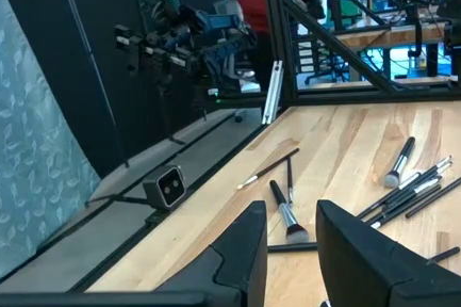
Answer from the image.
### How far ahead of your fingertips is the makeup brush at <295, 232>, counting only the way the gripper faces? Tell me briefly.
22.3cm forward.

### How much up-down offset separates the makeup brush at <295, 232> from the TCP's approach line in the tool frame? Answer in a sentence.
Go 14.5cm down.

